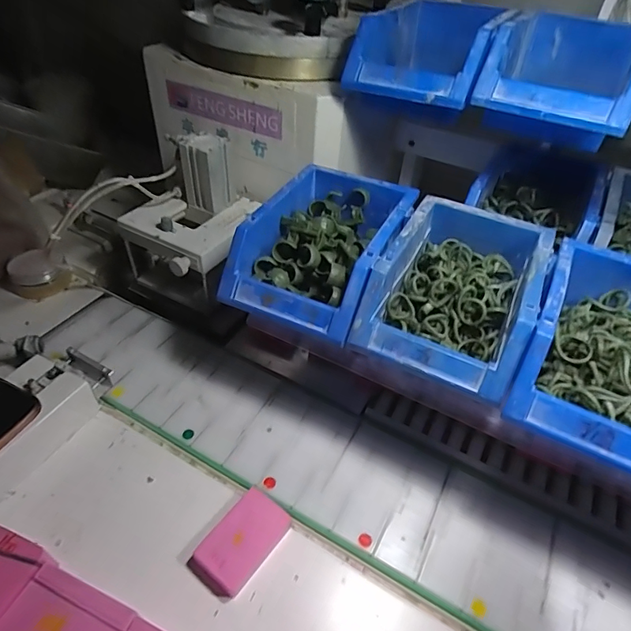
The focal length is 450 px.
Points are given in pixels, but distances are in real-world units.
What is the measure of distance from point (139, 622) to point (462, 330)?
0.33m

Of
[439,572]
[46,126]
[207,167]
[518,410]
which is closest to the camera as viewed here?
[518,410]

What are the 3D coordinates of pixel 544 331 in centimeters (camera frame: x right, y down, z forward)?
(15.9, 1.1, 31.1)

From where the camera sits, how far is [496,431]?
348 mm

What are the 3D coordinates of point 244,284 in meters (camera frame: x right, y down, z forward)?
(-0.062, -0.028, 0.391)

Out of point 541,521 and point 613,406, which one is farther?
point 541,521

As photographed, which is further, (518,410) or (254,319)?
(254,319)

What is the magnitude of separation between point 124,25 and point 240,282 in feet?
2.91

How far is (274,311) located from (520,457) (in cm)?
28.6

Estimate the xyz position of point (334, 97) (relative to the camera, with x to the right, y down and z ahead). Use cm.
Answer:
(2.0, -22.2, 45.6)

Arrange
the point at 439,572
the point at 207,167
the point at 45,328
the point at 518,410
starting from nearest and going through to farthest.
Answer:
the point at 518,410
the point at 439,572
the point at 207,167
the point at 45,328

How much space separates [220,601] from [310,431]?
0.530 feet

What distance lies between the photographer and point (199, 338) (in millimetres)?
541

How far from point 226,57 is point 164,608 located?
21.42 inches

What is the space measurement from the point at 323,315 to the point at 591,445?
0.688 ft

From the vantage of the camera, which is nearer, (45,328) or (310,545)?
(310,545)

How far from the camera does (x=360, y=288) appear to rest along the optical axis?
0.35 metres

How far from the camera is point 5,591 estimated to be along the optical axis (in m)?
0.32

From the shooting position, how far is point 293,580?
355mm

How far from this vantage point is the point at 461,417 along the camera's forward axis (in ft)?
1.19

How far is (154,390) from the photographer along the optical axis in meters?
0.47

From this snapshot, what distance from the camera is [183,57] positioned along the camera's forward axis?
510 mm

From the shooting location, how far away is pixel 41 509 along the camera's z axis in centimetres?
38.8
